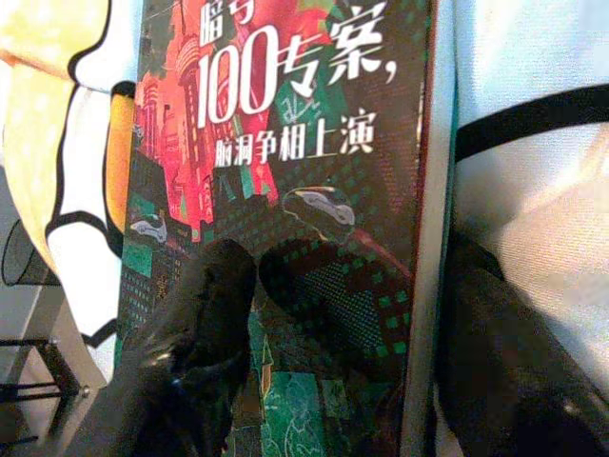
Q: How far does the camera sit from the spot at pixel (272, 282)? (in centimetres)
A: 10.2 centimetres
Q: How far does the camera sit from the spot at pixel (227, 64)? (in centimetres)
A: 11.1 centimetres
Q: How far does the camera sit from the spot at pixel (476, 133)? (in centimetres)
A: 8.4 centimetres
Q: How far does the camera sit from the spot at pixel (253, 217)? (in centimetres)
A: 10.4 centimetres
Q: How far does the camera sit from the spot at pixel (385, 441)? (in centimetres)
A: 7.7 centimetres
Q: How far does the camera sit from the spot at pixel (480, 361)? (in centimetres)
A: 6.7 centimetres
